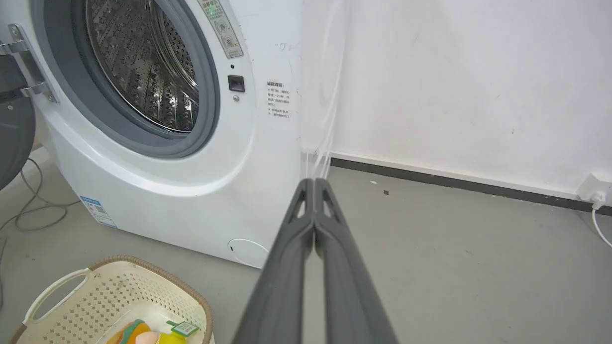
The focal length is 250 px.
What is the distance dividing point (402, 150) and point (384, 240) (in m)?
0.336

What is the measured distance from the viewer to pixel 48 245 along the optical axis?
0.675 metres

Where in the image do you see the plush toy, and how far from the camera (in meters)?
(141, 340), 0.427 meters

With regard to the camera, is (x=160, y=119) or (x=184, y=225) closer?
(x=184, y=225)

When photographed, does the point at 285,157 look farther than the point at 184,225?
No

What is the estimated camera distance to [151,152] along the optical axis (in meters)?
0.480

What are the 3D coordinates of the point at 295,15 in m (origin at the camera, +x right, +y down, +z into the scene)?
(-0.011, -0.168, 0.260)

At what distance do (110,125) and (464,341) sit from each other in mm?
866

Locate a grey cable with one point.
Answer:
(22, 214)

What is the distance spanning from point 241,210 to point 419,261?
0.507 m

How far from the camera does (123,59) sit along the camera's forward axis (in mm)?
658

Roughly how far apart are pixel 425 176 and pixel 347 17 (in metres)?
0.595

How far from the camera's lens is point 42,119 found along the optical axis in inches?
18.97

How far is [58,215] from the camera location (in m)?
0.761

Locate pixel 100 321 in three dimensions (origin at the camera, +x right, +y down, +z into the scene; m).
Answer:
(-0.432, 0.315, 0.499)

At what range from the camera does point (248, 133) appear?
389mm

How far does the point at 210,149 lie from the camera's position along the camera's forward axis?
437mm

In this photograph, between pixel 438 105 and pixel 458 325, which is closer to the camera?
pixel 458 325

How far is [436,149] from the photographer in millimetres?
834
